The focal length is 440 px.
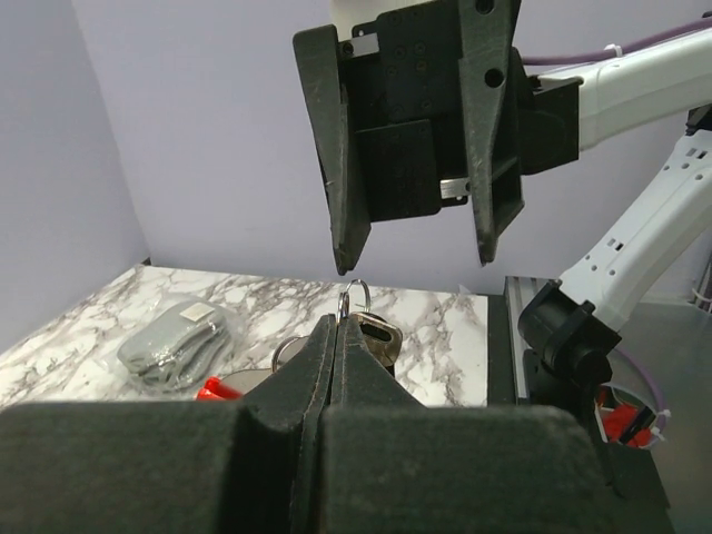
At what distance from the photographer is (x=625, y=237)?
0.416m

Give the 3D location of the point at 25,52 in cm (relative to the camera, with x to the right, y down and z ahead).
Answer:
(-50.5, -33.2, 65.2)

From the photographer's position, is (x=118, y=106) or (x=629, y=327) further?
(x=118, y=106)

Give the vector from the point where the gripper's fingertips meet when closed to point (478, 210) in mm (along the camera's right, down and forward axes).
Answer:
(50, -41, 9)

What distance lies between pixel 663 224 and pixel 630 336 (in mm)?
284

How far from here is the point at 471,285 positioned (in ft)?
2.626

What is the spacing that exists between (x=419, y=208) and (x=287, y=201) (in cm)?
60.5

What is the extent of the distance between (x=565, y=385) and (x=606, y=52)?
31.7cm

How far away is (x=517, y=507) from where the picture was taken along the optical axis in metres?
0.029

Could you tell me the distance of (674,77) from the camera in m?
0.323

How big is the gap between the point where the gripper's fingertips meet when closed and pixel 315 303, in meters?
0.598

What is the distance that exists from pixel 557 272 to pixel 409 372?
1.161 ft

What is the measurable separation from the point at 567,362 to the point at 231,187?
647mm

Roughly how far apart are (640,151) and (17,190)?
941 millimetres

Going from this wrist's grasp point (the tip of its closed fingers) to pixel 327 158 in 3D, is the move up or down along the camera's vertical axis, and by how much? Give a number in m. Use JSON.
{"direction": "up", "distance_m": 0.068}

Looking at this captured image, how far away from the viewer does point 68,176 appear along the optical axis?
2.435 feet

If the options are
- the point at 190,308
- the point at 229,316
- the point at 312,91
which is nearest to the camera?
the point at 312,91

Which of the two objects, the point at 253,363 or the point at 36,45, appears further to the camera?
the point at 36,45

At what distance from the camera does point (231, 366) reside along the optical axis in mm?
605

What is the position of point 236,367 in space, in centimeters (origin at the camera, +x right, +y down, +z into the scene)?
(-17.0, 13.2, 60.2)

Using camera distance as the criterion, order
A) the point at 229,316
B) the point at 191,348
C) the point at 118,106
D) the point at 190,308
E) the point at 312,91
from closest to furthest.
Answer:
the point at 312,91 → the point at 191,348 → the point at 190,308 → the point at 229,316 → the point at 118,106

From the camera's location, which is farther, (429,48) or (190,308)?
(190,308)

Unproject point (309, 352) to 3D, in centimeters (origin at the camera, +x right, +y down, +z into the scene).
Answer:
(-1.2, 2.0, 10.9)

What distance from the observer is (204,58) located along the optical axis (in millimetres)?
721

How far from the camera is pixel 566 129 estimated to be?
297 millimetres

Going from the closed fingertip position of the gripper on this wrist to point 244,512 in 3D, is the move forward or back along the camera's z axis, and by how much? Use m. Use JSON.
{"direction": "back", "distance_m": 0.109}

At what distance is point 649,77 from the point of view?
1.043 ft
